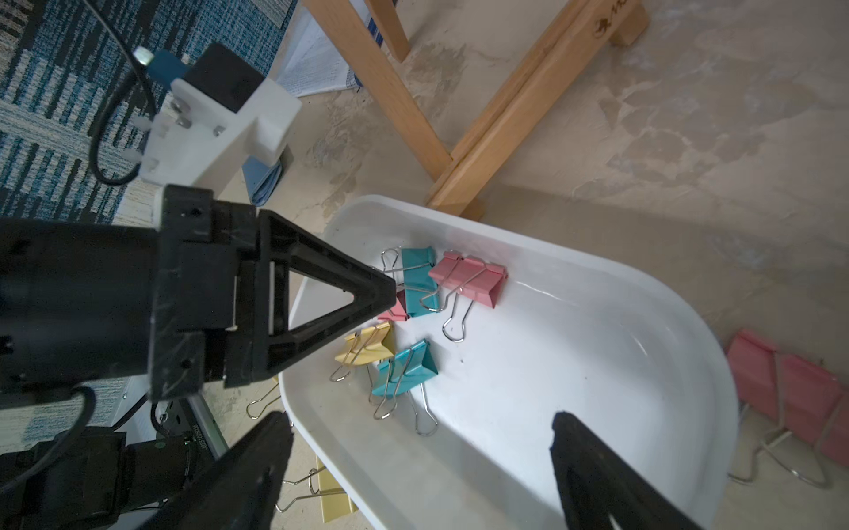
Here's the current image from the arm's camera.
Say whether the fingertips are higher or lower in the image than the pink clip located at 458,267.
lower

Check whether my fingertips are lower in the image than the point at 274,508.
no

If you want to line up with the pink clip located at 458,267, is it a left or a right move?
right

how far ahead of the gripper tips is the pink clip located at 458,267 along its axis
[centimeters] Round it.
around 14 cm

